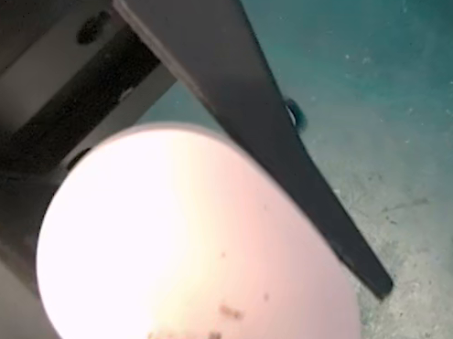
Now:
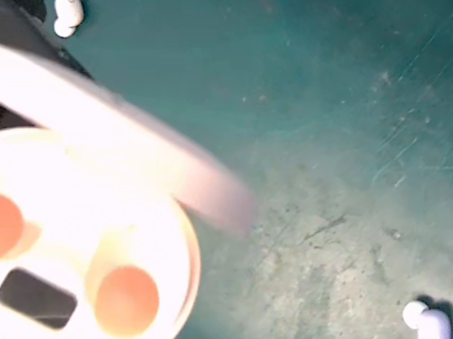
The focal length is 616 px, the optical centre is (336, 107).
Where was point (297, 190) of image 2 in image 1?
[385, 160]
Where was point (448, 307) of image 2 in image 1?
out of view
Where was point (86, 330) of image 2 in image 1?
moved
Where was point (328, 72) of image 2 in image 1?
[443, 49]
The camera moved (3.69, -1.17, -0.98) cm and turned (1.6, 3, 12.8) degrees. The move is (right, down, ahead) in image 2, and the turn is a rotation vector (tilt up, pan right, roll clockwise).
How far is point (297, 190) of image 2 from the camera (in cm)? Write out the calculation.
Match in image 1: (385, 160)
Lens distortion: small, but non-square pixels can throw off triangulation
Depth by eye ≈ 34.5 cm
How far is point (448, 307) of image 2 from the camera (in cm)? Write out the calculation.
Match in image 1: out of view, so can't triangulate
Depth by eye ≈ 30.8 cm
